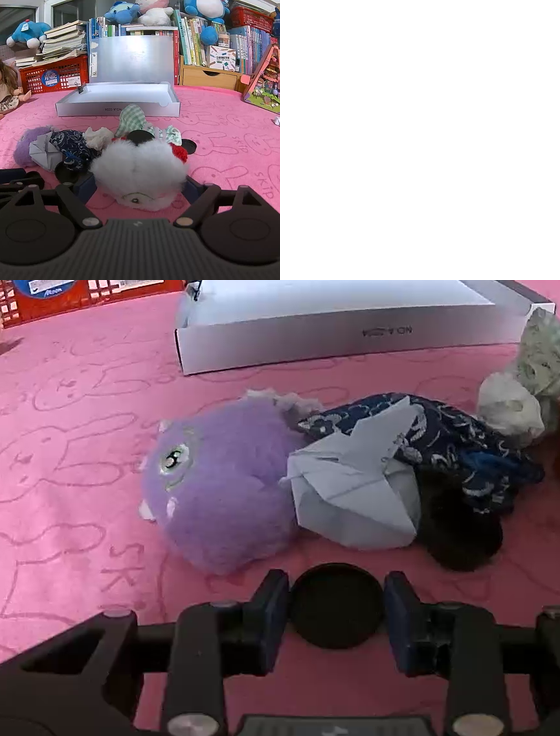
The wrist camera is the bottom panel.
Tell me if the flat black disc at pixel (337,605) is nearer to the camera than 0.099 m. (yes/no)
=> no
How far away from the viewer does the folded grey paper at pixel (352,494) sit?
=> ~0.165 m
depth of the purple plush at pixel (218,486)
=> ~0.182 m
How far back from the lens is pixel (132,421)?
=> ~0.294 m
